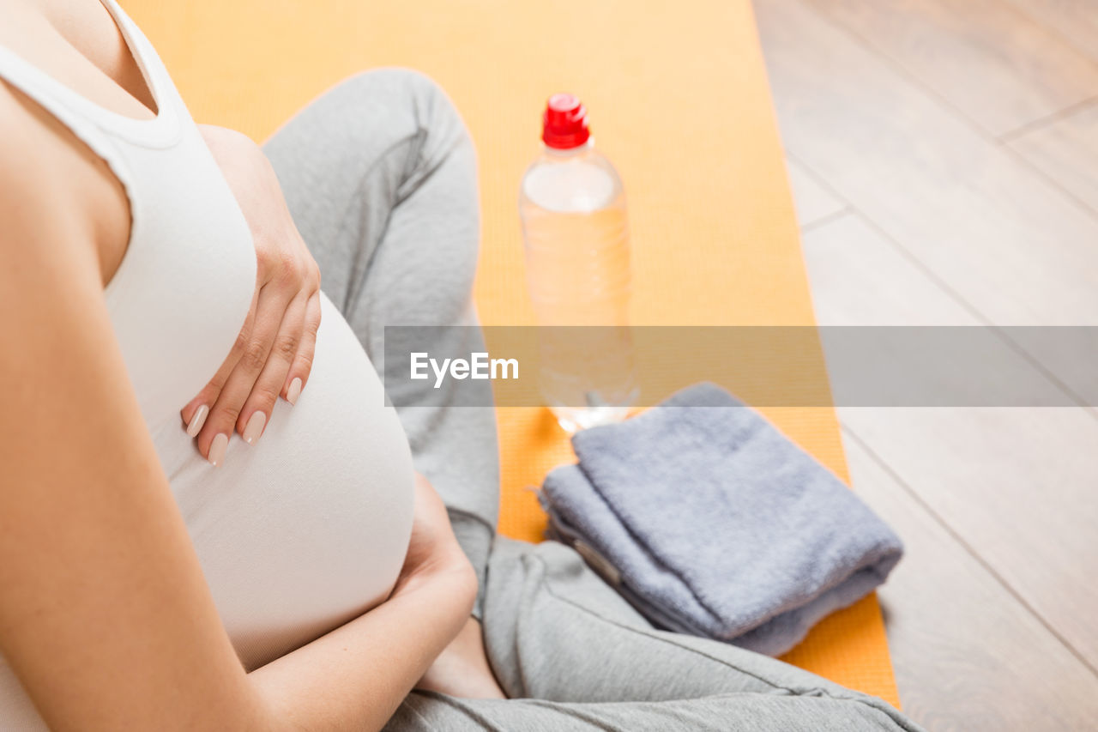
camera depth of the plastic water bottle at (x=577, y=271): 107.1 cm
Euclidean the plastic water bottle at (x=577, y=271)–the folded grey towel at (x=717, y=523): 24.5 cm
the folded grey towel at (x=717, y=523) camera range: 92.7 cm
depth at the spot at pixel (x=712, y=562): 89.9 cm
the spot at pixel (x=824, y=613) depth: 91.9 cm
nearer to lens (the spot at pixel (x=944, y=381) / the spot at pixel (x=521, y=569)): The spot at pixel (x=521, y=569)
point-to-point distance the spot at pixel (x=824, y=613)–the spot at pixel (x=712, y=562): 8.7 cm
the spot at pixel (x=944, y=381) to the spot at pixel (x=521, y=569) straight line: 45.6 cm
